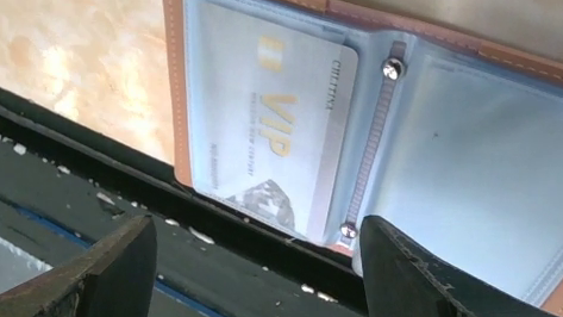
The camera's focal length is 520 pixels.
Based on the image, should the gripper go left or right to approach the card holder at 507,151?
right
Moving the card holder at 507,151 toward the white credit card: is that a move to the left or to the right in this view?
left
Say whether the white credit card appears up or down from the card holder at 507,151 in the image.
up
